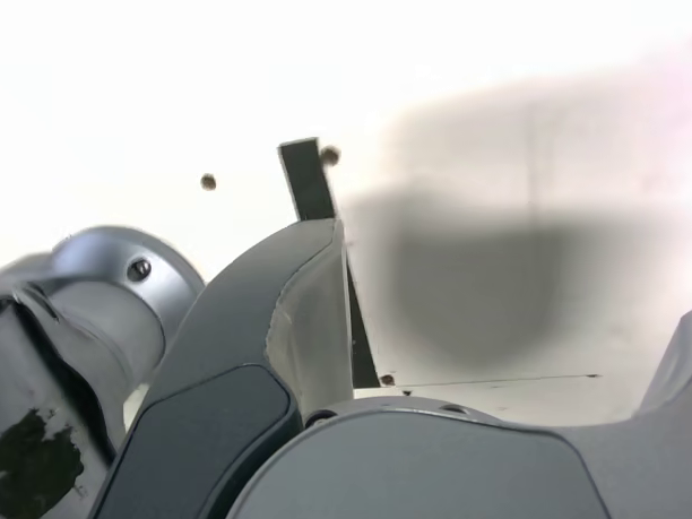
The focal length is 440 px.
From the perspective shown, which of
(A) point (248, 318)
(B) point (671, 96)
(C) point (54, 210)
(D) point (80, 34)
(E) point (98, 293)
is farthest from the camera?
(C) point (54, 210)

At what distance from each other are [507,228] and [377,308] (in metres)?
0.078

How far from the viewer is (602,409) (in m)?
0.248

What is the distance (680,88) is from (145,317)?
0.263 m

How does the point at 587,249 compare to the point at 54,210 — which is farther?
the point at 54,210

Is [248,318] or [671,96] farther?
[671,96]

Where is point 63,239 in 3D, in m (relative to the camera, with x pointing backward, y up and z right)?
(-0.251, 0.012, -0.164)

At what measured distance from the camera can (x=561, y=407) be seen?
0.252 m

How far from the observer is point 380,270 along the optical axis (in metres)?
0.230

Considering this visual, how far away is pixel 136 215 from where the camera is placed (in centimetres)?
23.7

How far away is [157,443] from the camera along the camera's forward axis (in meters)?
0.064

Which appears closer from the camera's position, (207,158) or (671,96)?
(671,96)

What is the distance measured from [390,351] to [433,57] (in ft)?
0.502

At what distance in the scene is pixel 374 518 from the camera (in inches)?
1.97

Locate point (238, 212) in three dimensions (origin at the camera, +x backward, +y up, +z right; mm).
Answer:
(-227, 24, -56)

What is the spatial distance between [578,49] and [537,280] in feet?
0.340

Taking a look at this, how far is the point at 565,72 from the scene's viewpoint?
0.584 feet

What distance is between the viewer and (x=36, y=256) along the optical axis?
0.258 metres

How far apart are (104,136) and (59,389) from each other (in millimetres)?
123

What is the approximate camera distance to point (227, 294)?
91mm

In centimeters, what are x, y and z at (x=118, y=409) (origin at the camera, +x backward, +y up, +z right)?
(-20.3, -7.1, -10.7)

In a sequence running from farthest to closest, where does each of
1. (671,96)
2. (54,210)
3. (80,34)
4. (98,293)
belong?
(54,210) → (98,293) → (80,34) → (671,96)

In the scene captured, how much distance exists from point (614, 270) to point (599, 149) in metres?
0.060
